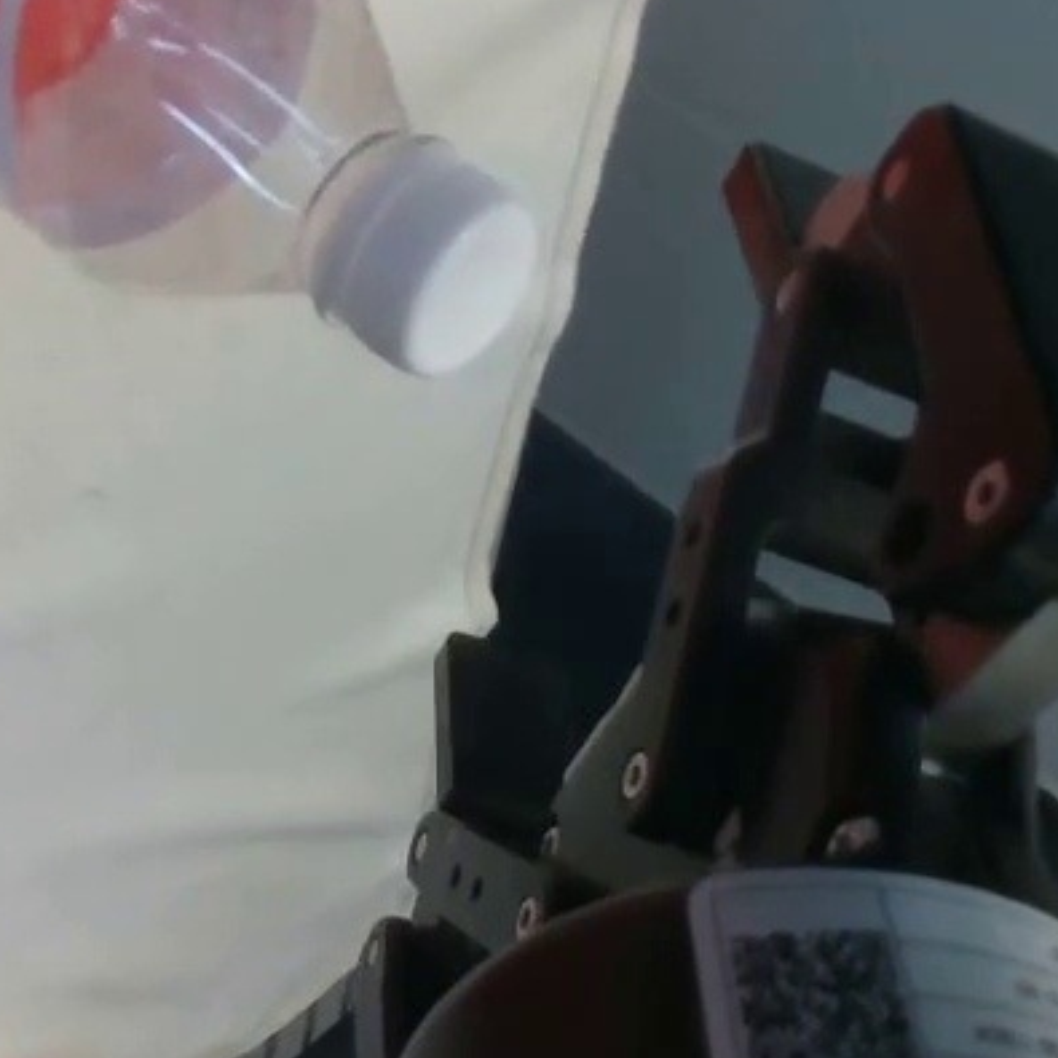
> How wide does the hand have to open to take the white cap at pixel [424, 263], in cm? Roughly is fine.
The breadth of the white cap at pixel [424, 263] is about 3cm.
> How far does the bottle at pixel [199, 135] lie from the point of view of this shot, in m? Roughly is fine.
In camera coordinates, the bottle at pixel [199, 135] has a depth of 0.25m.
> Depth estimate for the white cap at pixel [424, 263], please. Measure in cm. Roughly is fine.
From the viewpoint of this photo, the white cap at pixel [424, 263] is 24cm away.
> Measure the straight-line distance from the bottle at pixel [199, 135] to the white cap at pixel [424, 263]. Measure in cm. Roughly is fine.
Taking depth into account, the bottle at pixel [199, 135] and the white cap at pixel [424, 263] are 4cm apart.
